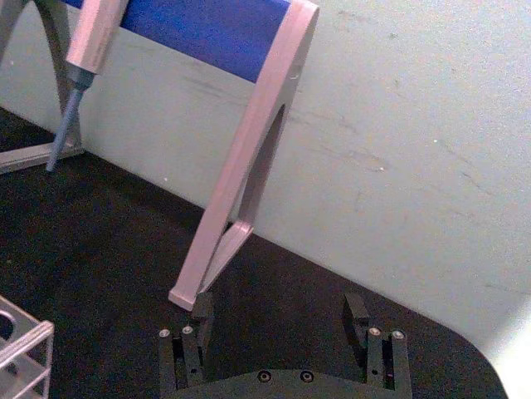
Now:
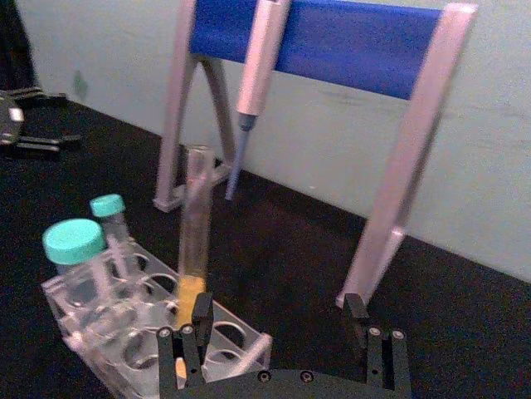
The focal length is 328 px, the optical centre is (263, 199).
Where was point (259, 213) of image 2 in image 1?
[95, 199]
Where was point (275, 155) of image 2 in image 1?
[127, 140]
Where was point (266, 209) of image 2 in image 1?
[106, 195]
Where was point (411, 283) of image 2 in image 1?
[251, 279]
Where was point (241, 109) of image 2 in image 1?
[73, 60]
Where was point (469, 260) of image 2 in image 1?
[305, 260]
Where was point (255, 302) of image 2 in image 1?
[64, 297]
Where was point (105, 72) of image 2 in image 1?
out of view
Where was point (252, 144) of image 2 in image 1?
[101, 123]
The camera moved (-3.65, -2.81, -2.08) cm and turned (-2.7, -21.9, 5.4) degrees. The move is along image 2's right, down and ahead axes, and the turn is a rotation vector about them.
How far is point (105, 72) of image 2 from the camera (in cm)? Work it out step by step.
In image 1: out of view, so can't triangulate
Estimated depth ≈ 69.1 cm
